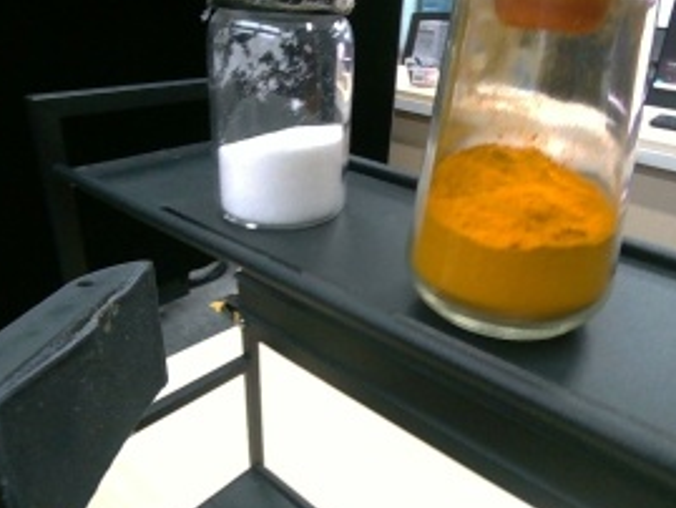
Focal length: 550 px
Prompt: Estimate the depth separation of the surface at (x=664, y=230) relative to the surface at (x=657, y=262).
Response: I'd say 1.218 m.

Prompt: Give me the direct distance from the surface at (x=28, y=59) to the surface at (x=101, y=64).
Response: 0.138 m

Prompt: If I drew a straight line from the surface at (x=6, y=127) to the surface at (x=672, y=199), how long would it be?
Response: roughly 1.574 m

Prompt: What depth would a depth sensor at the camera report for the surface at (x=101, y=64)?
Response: Estimated at 1.168 m.

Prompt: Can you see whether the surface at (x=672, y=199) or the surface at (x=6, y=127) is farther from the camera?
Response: The more distant is the surface at (x=672, y=199).

